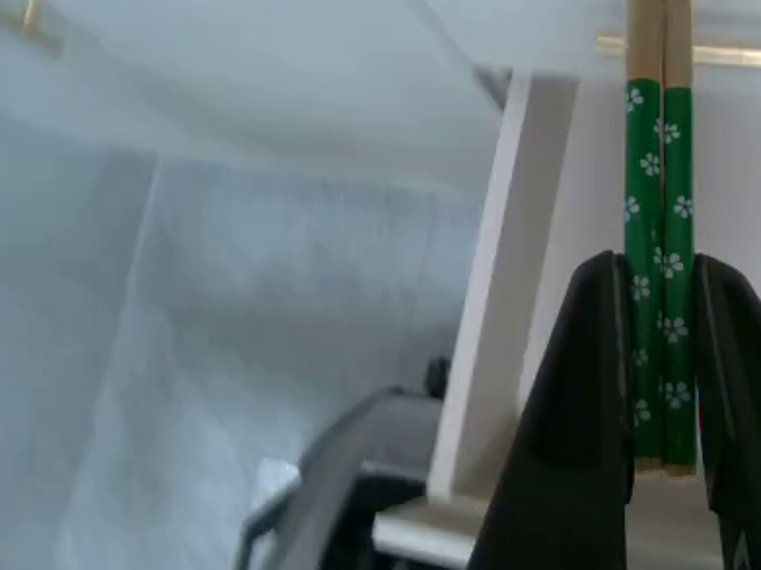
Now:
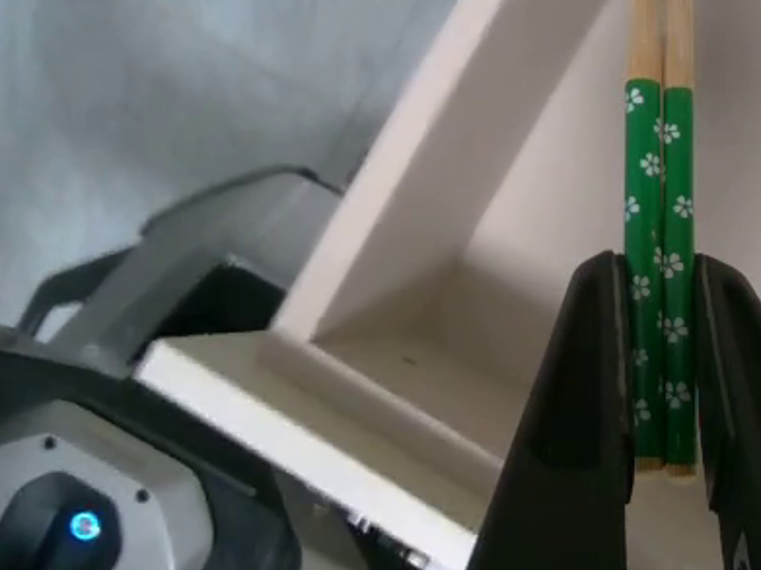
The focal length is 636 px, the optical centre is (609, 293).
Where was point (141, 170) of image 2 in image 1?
[269, 422]
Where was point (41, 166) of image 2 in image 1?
[199, 444]
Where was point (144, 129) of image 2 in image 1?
[263, 391]
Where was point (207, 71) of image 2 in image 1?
[295, 334]
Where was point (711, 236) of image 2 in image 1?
hidden
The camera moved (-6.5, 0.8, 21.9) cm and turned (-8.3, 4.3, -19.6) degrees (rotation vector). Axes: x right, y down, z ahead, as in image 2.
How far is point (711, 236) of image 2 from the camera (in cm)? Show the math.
Match in image 1: hidden, so can't triangulate
Depth by eye ≈ 42.5 cm
